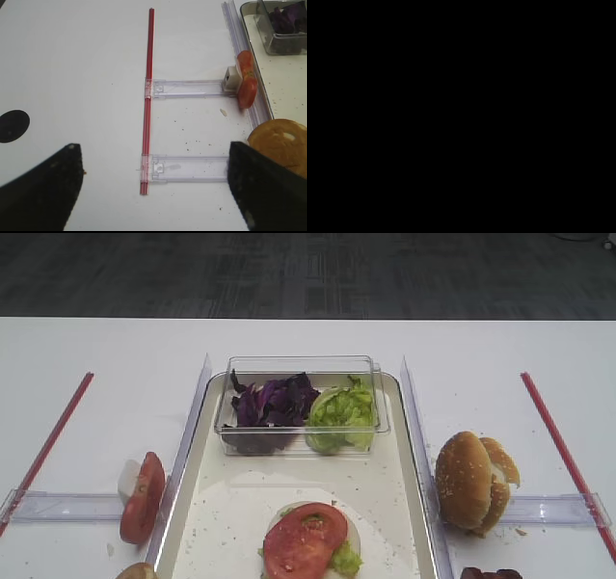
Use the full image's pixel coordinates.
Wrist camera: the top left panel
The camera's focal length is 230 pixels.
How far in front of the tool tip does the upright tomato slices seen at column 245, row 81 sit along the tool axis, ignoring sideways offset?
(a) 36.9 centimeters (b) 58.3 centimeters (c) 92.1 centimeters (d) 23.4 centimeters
(d)
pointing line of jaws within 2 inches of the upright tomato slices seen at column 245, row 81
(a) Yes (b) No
(b)
